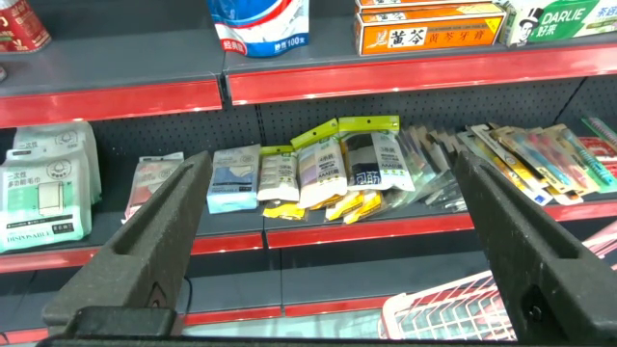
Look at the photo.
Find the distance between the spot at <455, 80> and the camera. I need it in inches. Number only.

16.4

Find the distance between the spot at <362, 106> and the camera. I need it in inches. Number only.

33.1

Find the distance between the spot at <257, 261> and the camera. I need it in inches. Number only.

42.7

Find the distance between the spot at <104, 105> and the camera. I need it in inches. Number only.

16.3

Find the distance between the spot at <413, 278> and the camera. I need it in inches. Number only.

40.9

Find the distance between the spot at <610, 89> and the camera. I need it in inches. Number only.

34.8

